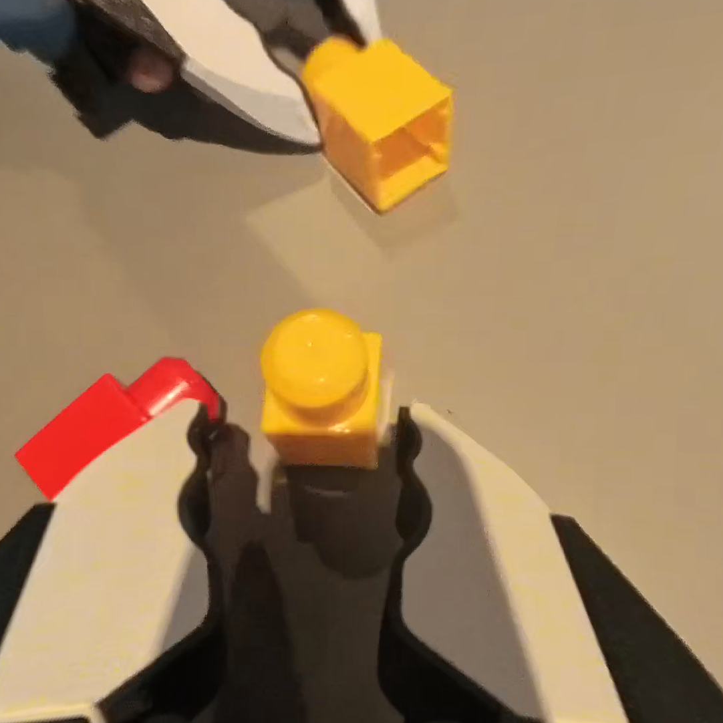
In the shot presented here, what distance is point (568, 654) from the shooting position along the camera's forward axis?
6.5cm

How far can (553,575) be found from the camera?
0.077 m

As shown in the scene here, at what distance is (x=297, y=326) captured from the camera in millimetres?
134

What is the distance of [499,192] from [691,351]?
0.282ft

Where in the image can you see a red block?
(107, 417)

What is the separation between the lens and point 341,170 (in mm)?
223

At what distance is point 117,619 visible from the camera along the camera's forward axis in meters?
0.063

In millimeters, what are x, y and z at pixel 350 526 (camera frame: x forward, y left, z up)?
(169, 4, -54)

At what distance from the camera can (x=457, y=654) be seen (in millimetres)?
64

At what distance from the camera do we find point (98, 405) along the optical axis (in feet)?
0.514

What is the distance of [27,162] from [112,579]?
0.778 ft

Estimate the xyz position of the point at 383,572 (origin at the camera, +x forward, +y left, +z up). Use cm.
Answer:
(16.3, -0.6, -6.7)

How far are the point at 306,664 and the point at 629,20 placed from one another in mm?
270

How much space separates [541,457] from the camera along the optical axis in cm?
17.6

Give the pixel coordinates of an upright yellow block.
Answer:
(321, 399)
